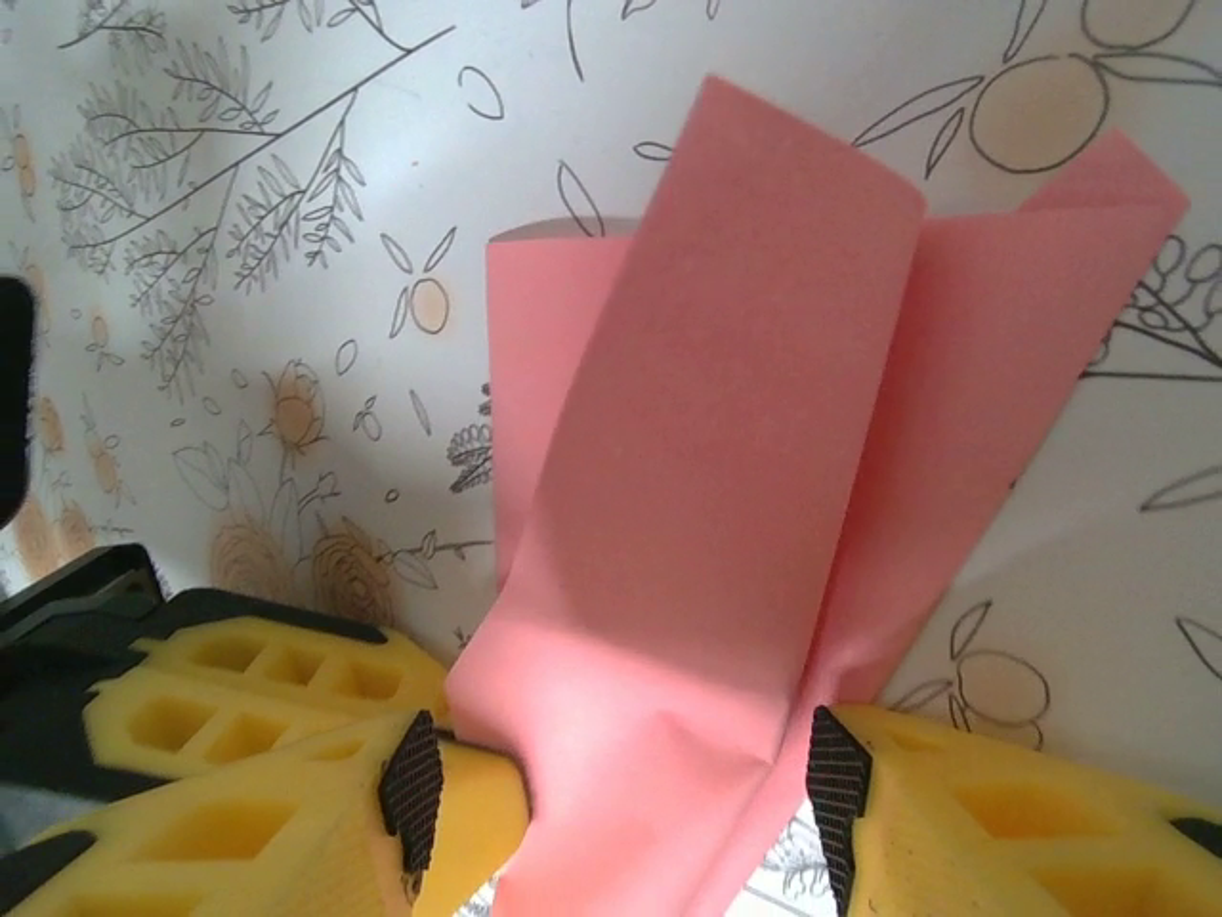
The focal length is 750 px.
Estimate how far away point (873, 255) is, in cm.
7.9
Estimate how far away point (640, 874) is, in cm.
11.0
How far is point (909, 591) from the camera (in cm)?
8.7
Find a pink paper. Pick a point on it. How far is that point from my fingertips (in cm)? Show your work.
Where the fingertips would meet: pixel (626, 742), depth ≈ 9.3 cm
Pink paper: pixel (634, 663), depth ≈ 10.1 cm
Ahead = object depth − fingertip depth = 10.1 − 9.3 = 0.8 cm
Right of the fingertips ≈ 0.1 cm
Down from the fingertips ≈ -0.8 cm
Straight-line distance = √(ahead² + right² + down²) = √(0.8² + 0.1² + (-0.8)²) = 1.1 cm
